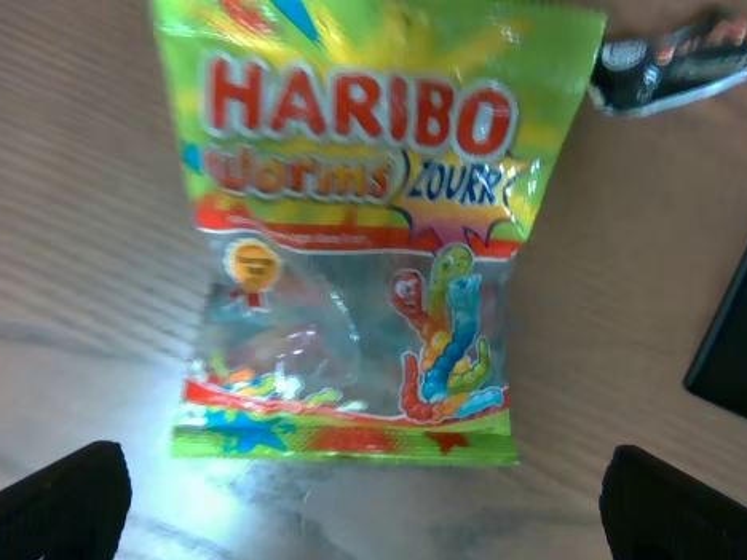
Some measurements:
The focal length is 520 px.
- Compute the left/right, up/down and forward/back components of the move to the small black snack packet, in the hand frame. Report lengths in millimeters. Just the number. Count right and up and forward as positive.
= [+118, +59, +147]
